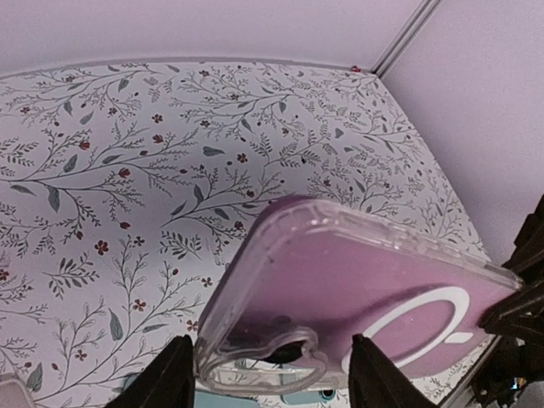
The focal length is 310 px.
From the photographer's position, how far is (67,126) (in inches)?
14.52

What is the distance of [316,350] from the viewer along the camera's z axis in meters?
0.100

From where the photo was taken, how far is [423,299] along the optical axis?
3.58 inches

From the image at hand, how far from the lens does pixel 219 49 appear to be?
55.8 cm

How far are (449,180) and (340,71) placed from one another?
383mm

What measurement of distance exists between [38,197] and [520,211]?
2.858 ft

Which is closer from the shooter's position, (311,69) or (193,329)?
(193,329)

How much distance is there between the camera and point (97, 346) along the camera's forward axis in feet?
0.879

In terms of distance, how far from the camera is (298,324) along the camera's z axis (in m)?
0.090

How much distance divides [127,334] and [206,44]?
0.507 m

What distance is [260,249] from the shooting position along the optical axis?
0.239ft

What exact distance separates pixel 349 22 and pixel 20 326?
2.621 ft

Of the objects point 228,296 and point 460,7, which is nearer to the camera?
point 228,296

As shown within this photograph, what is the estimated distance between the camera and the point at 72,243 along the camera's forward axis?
0.306m

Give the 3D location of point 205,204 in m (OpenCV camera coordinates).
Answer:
(-0.086, 0.000, 0.398)

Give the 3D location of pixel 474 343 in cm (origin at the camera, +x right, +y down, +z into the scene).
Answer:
(10.5, 7.3, 12.8)

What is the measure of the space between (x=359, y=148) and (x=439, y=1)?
47.6 cm

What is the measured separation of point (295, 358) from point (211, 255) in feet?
0.918

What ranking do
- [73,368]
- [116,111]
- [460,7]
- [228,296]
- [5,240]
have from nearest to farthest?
[228,296], [73,368], [5,240], [116,111], [460,7]

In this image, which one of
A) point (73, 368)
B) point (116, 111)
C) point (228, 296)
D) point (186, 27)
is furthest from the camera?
point (186, 27)

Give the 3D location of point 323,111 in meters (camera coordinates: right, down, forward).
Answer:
(0.101, -0.181, 0.591)

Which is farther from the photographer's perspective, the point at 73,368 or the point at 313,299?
the point at 73,368

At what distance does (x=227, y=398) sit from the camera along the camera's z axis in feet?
0.949
